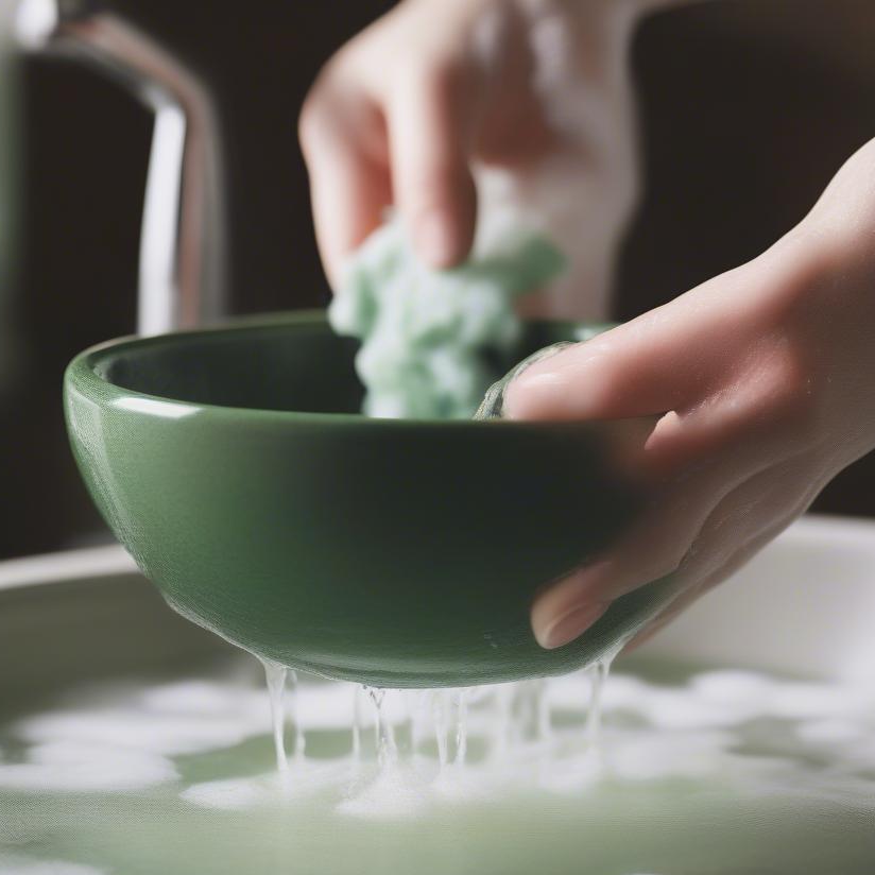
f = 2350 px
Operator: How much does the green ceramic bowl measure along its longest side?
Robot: 13.8 centimeters
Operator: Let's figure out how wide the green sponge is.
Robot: 5.6 centimeters
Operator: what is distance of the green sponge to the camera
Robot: 65.9 centimeters
